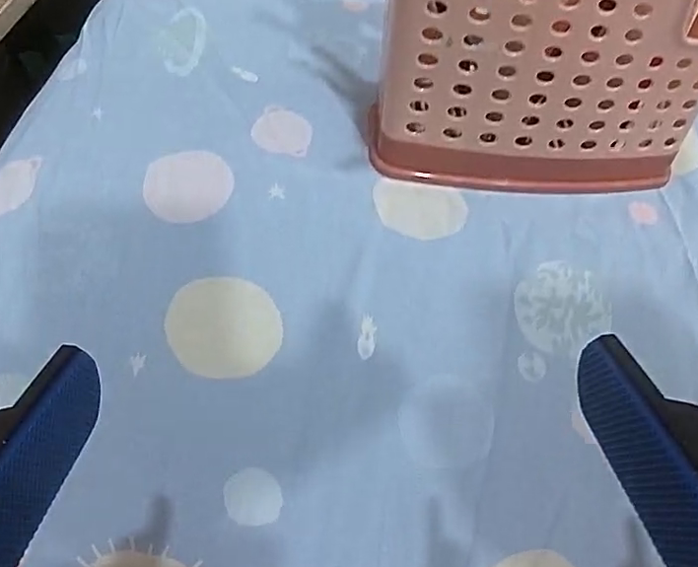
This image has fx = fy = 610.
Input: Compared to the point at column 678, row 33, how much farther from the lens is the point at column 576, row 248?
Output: About 64 mm
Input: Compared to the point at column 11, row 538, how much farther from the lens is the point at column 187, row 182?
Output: About 235 mm
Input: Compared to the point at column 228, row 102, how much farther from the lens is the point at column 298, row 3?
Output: About 59 mm
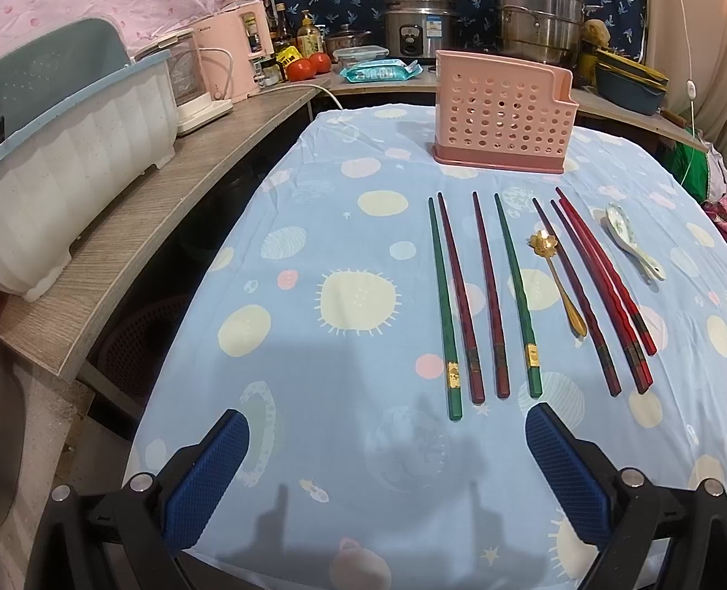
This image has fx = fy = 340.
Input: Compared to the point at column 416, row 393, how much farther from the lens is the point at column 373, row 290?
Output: About 63 mm
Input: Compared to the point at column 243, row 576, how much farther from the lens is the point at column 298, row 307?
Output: About 132 mm
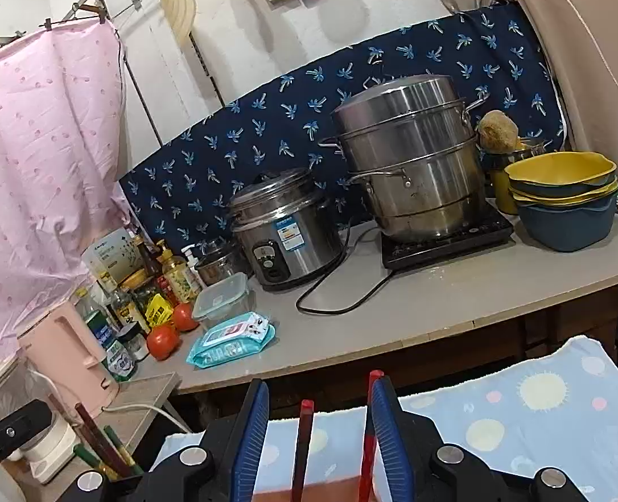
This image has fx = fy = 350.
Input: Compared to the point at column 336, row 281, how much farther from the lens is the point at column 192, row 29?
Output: About 222 mm
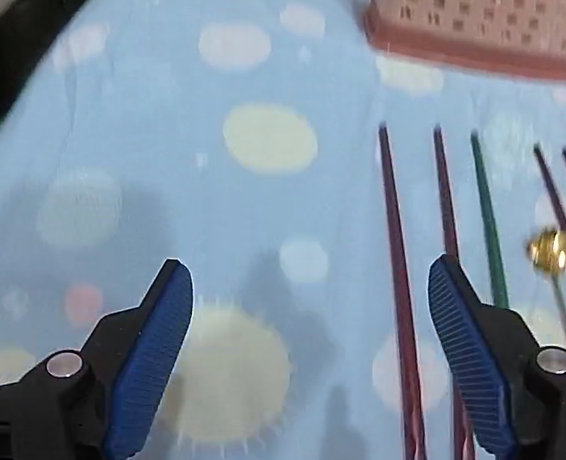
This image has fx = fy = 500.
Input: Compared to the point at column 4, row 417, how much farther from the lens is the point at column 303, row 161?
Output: About 199 mm
